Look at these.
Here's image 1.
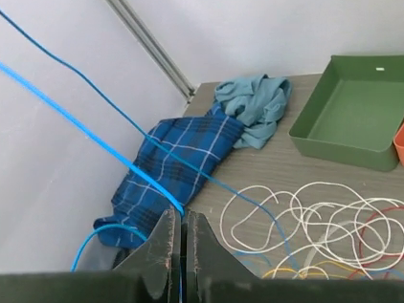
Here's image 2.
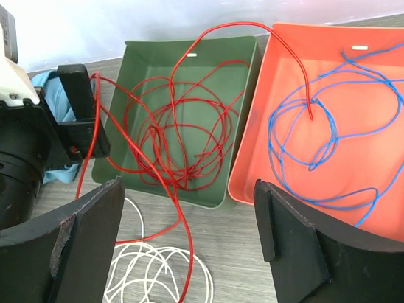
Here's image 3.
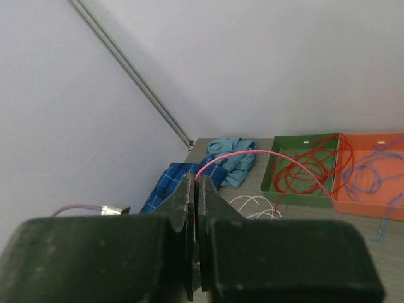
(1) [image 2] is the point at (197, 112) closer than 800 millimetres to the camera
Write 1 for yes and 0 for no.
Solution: 1
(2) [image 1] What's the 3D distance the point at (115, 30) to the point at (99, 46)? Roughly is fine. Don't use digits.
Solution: sixty-one millimetres
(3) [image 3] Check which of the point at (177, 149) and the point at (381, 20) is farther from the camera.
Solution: the point at (177, 149)
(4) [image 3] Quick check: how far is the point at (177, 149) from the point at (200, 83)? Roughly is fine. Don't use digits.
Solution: three hundred sixty-nine millimetres
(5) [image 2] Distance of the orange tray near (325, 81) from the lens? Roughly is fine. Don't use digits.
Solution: three hundred forty-six millimetres
